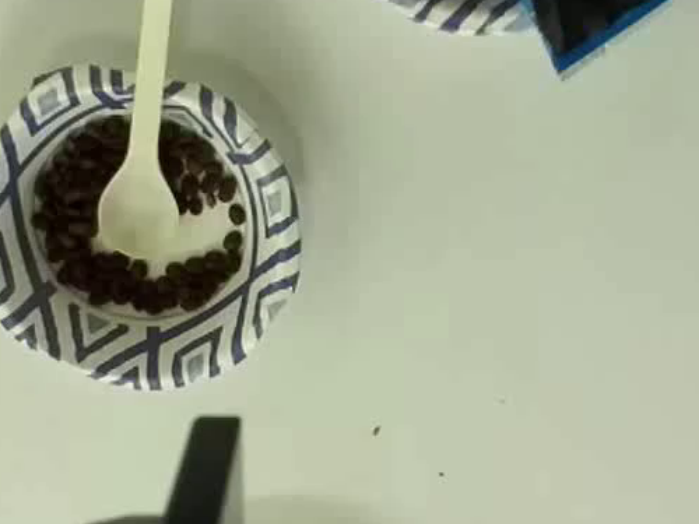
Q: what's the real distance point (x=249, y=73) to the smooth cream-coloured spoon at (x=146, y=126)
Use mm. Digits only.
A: 54
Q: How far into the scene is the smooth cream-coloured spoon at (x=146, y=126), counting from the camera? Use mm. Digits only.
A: 434
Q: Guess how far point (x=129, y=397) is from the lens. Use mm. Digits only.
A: 517
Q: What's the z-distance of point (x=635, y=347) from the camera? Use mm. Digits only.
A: 509
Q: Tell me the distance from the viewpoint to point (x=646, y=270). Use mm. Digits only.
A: 493
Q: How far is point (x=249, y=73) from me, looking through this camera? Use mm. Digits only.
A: 457
